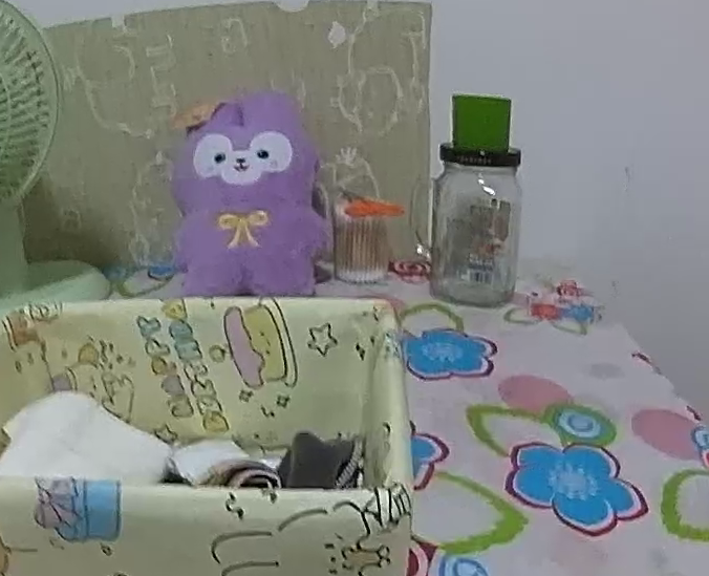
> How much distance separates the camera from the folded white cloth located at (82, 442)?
259 mm.
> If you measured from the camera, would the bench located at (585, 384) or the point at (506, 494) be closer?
The point at (506, 494).
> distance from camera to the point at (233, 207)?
557 mm.
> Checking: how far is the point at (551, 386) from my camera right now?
432 mm.
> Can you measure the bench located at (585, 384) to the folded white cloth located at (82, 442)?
338 mm.
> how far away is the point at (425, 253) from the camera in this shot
660 mm.
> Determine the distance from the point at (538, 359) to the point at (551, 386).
45 mm.
